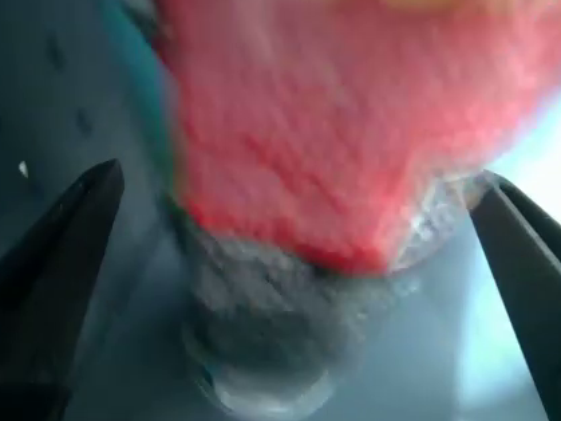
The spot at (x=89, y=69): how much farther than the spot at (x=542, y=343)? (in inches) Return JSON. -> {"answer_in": 1.3}
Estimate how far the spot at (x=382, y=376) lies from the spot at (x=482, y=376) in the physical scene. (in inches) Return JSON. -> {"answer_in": 1.8}
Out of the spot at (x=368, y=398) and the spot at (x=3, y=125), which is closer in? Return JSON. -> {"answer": "spot at (x=3, y=125)"}
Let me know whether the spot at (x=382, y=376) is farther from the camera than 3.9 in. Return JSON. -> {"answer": true}
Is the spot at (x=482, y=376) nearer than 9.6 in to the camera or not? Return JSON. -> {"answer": true}
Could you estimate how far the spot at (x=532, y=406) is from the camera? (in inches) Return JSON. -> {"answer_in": 7.4}
